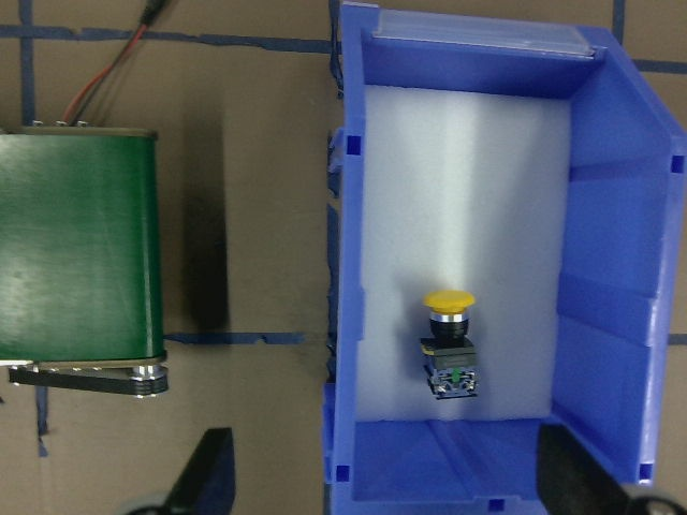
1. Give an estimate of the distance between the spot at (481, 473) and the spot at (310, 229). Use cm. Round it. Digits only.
22
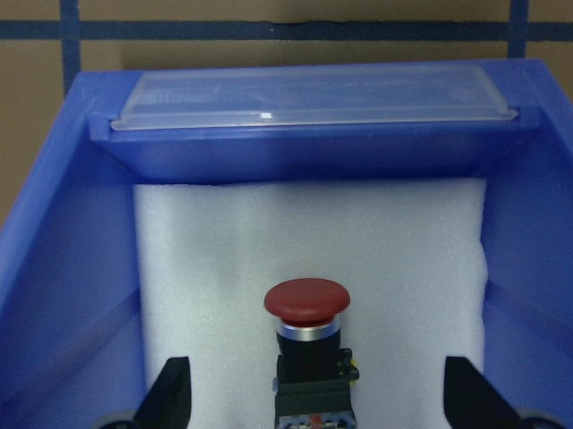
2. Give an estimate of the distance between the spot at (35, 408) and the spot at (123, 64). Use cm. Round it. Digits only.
16
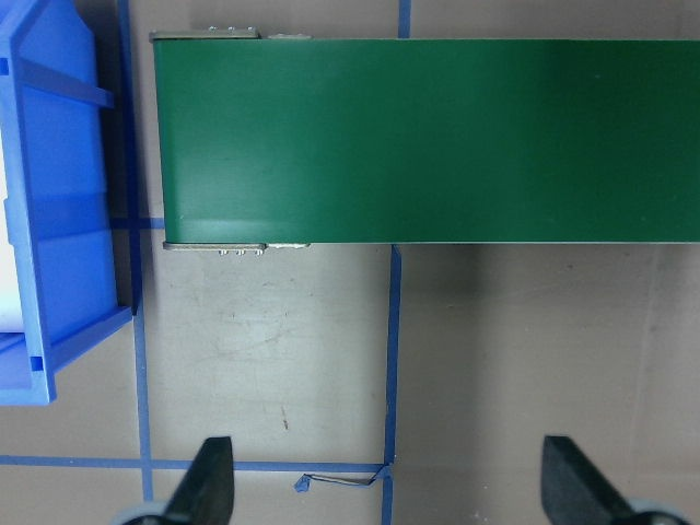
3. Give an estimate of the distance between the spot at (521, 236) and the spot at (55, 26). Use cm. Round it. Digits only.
38
